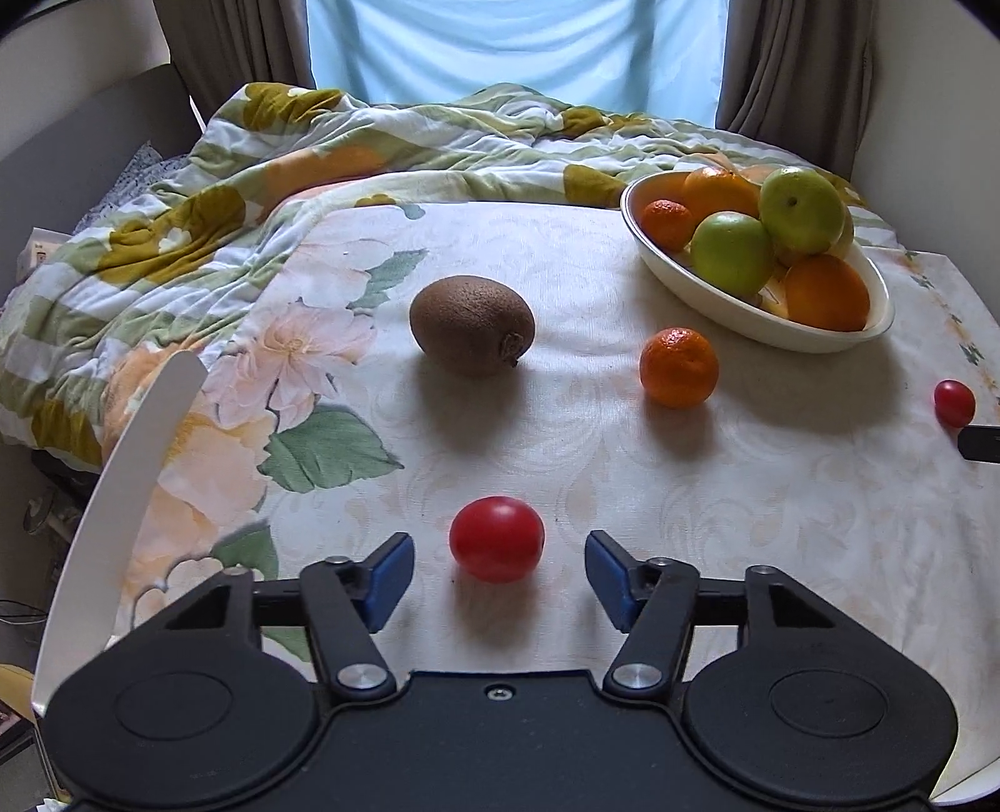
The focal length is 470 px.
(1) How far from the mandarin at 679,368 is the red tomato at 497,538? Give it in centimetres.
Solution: 10.6
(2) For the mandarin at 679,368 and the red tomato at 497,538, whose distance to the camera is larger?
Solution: mandarin
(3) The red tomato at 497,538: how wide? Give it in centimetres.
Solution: 3.3
